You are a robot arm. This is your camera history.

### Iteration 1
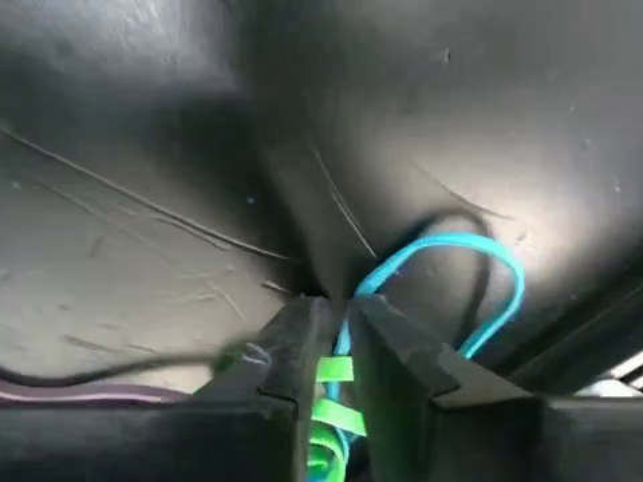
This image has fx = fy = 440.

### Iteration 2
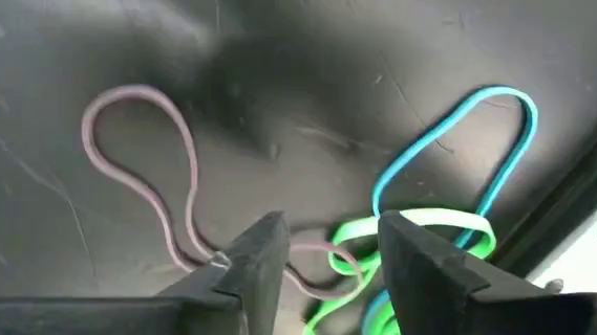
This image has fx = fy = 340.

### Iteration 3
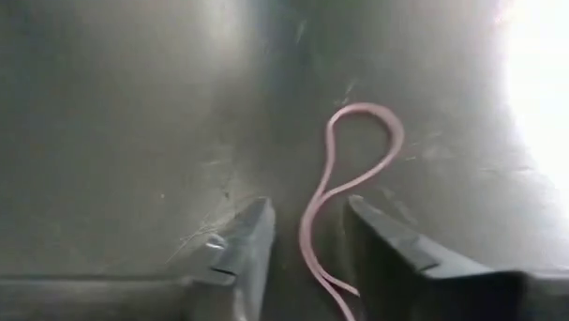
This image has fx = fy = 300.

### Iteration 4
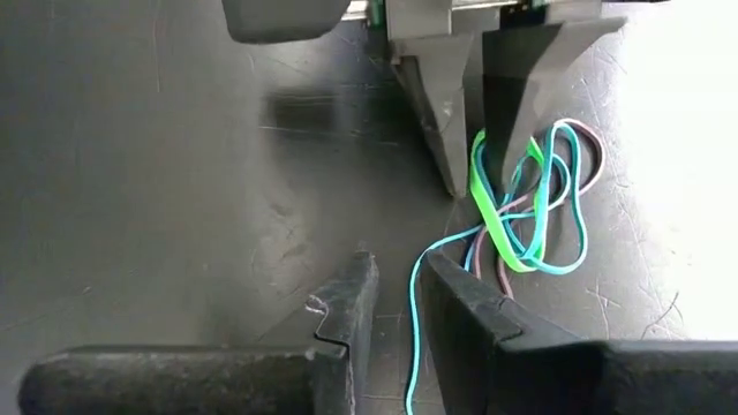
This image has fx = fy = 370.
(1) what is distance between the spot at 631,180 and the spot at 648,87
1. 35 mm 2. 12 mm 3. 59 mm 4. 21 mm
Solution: 3
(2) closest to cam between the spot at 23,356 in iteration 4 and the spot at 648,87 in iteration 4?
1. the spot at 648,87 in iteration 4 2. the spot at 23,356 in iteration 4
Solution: 2
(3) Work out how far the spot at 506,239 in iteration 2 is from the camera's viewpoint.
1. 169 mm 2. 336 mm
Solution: 1
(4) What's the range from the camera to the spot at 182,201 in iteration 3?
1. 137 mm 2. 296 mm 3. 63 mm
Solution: 1
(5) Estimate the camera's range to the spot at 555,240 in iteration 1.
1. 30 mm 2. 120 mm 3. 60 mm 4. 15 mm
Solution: 2
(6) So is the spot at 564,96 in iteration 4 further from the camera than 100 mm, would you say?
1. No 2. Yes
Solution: 2
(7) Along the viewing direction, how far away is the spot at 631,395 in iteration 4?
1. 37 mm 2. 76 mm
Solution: 1
